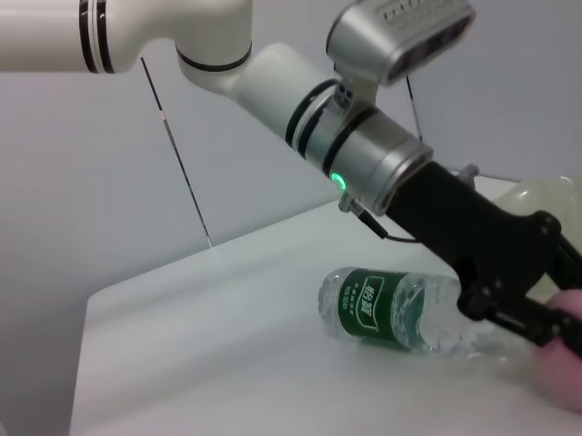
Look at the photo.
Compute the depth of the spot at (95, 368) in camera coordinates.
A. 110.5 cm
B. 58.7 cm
B
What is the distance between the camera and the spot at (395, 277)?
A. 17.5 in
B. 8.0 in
A
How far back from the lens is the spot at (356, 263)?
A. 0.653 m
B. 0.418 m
A
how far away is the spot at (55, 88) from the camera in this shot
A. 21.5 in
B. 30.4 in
B
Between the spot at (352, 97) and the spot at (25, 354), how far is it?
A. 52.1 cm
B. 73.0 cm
B
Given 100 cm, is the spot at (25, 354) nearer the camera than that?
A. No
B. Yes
B
